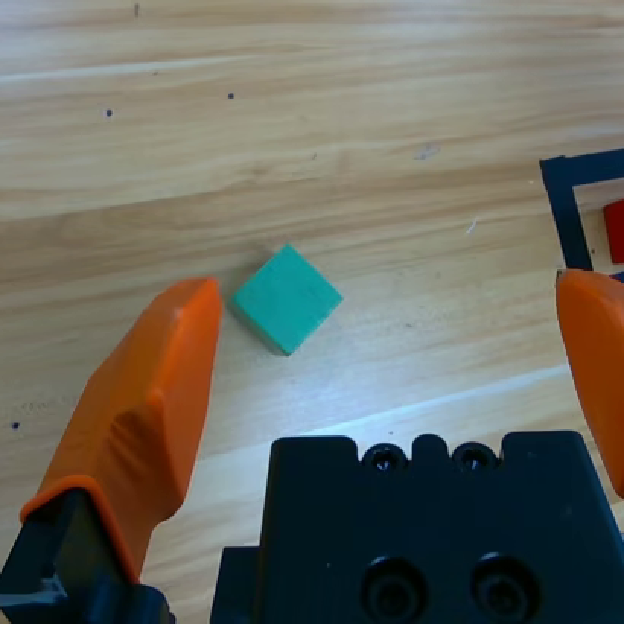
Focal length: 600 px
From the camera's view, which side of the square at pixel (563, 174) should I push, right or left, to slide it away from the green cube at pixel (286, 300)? left
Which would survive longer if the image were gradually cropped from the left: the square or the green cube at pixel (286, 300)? the square
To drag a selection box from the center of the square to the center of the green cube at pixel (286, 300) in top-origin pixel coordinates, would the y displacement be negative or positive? positive
